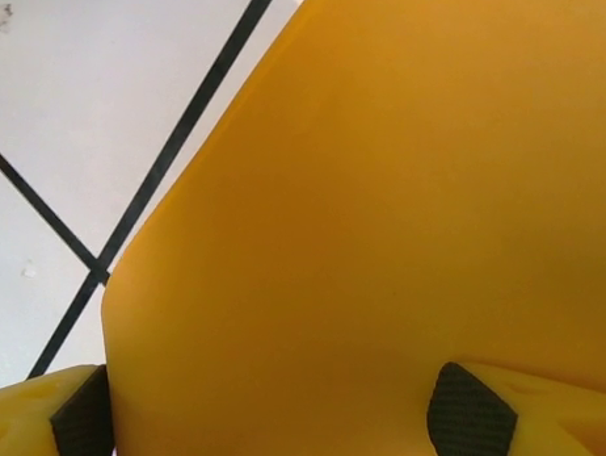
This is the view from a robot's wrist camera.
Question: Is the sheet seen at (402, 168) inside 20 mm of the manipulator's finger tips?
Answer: No.

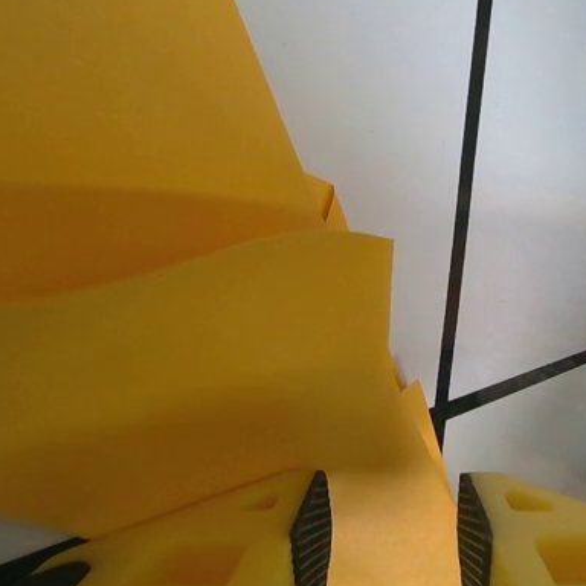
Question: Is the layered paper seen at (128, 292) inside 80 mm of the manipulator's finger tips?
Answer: Yes.

